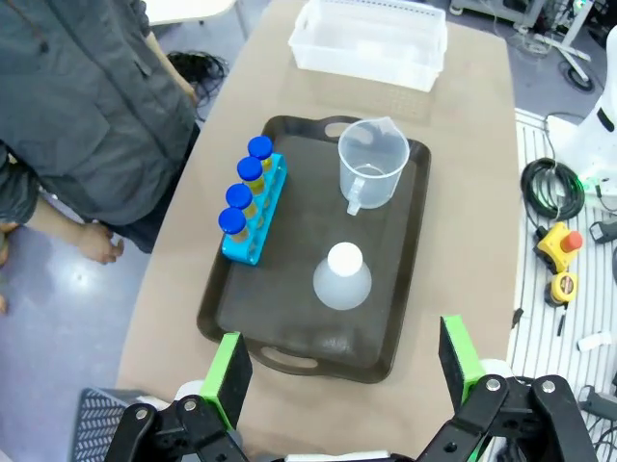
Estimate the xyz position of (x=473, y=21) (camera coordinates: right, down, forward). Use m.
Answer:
(1.090, -1.437, 1.851)

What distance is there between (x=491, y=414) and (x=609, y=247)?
0.87m

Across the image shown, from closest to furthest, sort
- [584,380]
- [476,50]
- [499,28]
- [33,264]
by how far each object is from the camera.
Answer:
[584,380], [476,50], [33,264], [499,28]

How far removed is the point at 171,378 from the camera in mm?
486

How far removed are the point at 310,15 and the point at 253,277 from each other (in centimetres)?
56.2

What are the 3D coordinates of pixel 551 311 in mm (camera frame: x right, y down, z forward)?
(505, 157, 600)

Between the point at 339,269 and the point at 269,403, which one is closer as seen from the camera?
the point at 339,269

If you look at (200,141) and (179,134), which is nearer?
(200,141)

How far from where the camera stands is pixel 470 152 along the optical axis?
57.7 cm

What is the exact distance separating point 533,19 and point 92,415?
2759mm

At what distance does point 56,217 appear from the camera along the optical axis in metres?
0.57

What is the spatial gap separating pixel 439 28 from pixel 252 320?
2.271 ft

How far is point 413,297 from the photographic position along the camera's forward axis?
19.88 inches

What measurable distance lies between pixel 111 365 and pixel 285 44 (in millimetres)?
1507

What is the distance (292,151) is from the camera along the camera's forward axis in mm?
593

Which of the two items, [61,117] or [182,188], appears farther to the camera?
[182,188]

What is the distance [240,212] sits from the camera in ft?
1.50

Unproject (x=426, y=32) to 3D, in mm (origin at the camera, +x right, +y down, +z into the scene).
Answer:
(261, -461, 667)

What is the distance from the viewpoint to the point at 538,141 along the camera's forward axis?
721 mm

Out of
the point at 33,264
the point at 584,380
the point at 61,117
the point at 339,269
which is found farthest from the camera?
the point at 33,264

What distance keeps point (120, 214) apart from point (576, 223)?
1010mm

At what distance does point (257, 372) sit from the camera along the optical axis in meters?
0.48

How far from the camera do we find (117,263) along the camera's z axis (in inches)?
60.22
